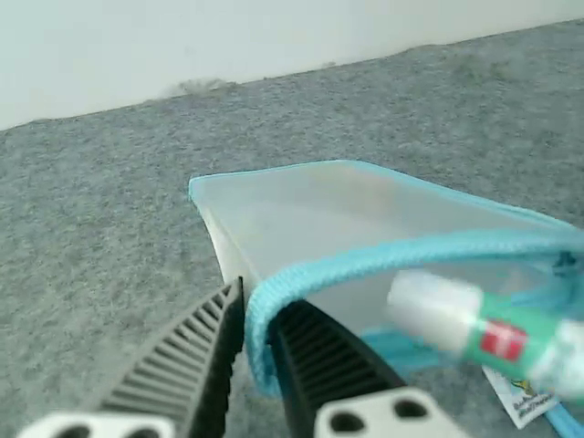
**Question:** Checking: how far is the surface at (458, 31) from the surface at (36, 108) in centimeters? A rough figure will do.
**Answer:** ~44 centimetres.

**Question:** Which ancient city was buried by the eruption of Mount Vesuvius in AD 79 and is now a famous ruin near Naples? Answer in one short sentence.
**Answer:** The city was Pompeii.

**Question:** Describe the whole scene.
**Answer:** A gripper with dark ribbed fingers is at the light blue edge of a translucent pouch on a grey, textured surface. A blurry white and green object with a red patch is at the right, near a blue item with a white label. A pale wall is in the background.

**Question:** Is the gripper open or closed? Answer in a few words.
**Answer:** Closed on the pouch's edge

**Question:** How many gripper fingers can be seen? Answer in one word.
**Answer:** Two

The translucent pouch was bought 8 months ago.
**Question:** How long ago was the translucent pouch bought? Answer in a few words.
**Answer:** 8 months ago

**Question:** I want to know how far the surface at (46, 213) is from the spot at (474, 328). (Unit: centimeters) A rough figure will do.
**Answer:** ~28 centimetres.

